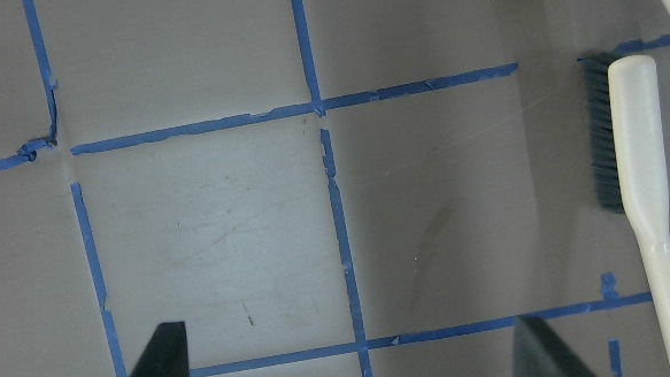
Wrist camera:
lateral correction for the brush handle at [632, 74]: Right.
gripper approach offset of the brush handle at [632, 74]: 0.282 metres.
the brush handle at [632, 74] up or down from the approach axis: Up.
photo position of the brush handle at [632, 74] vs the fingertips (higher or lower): Higher.
